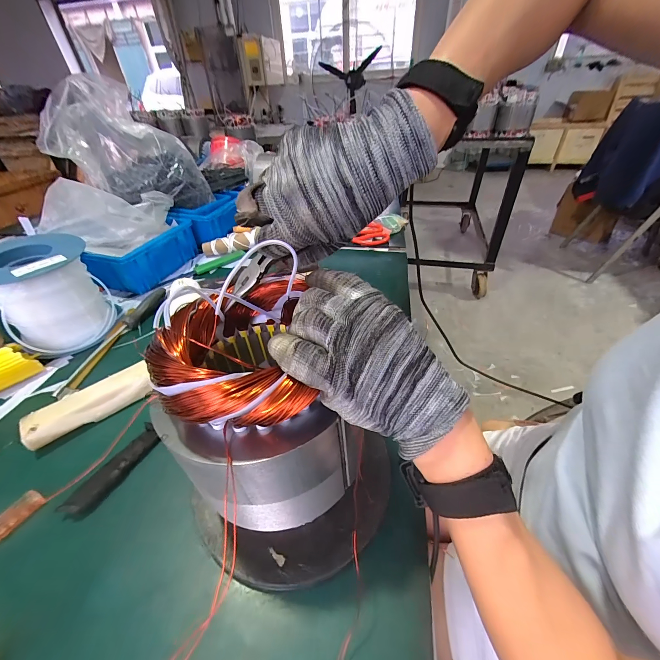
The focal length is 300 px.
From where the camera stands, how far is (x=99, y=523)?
286mm

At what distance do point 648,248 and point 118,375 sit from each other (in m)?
2.96

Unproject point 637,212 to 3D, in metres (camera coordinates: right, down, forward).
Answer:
(1.577, -0.602, 1.535)

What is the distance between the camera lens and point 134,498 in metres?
0.30

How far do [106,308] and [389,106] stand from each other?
21.43 inches

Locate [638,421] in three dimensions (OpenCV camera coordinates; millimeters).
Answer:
(196, 58, 191)

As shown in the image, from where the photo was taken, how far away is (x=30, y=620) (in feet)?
0.78

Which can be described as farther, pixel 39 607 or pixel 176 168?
pixel 176 168

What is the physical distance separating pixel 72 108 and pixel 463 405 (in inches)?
34.58

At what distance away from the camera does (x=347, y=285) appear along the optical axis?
209 mm

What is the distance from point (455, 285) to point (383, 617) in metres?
1.84

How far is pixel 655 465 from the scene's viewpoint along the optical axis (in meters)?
0.18

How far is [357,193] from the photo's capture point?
0.20m

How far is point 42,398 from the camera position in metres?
0.40

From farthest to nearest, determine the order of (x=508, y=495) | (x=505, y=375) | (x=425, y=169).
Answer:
(x=505, y=375)
(x=425, y=169)
(x=508, y=495)

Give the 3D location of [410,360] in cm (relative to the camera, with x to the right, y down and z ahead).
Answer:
(5.0, 1.9, 18.7)

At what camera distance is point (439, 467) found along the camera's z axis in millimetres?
194

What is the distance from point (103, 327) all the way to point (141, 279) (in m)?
0.12

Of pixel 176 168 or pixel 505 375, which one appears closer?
pixel 176 168

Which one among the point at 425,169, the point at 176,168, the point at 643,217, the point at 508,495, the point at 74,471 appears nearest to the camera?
the point at 508,495

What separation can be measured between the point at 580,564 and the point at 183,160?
89.6 cm

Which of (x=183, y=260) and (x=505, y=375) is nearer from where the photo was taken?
(x=183, y=260)

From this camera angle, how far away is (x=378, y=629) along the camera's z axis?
0.737 feet
